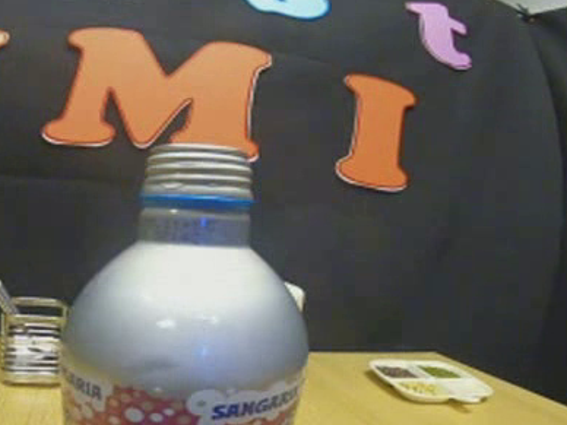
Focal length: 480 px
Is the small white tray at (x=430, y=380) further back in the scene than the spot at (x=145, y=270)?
yes
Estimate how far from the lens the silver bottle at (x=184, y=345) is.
9.4 centimeters
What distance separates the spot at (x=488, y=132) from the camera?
98.2 centimeters
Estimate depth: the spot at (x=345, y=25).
93.0 centimeters
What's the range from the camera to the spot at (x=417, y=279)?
90.4 centimeters
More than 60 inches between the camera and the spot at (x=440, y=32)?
no
